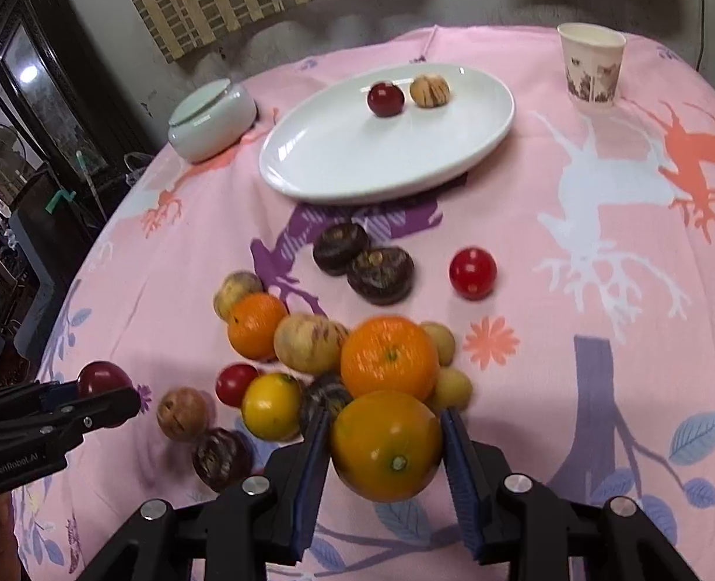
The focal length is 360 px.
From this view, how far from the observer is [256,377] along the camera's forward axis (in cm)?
22.3

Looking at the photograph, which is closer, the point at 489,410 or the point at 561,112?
the point at 489,410

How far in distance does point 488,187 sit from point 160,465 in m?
0.34

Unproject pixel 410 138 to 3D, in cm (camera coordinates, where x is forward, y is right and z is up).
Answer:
(32.8, 4.9, 15.0)

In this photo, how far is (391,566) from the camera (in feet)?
0.48

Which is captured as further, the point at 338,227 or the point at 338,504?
the point at 338,227

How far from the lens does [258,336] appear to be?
220 millimetres

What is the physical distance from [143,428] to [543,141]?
43.1 cm

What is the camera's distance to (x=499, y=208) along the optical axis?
0.25m

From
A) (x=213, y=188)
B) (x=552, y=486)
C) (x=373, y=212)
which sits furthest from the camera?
(x=213, y=188)

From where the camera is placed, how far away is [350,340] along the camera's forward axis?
0.546 ft

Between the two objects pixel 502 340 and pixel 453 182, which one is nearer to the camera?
pixel 502 340

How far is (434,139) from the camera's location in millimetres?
315

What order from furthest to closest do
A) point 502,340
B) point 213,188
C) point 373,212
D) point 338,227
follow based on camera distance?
point 213,188 > point 373,212 > point 338,227 > point 502,340

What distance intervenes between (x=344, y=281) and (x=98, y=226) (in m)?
1.78

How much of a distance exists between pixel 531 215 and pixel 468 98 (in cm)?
18.2

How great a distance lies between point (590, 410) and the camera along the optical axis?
0.15 meters

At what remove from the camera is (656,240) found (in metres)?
0.18

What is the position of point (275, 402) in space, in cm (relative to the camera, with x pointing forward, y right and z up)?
(18.9, -4.6, -6.1)

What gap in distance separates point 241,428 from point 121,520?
0.514ft

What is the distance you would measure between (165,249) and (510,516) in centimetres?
41.6

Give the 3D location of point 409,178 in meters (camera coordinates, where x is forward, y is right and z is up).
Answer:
(0.244, 0.036, 0.080)

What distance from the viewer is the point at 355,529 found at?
6.40 inches
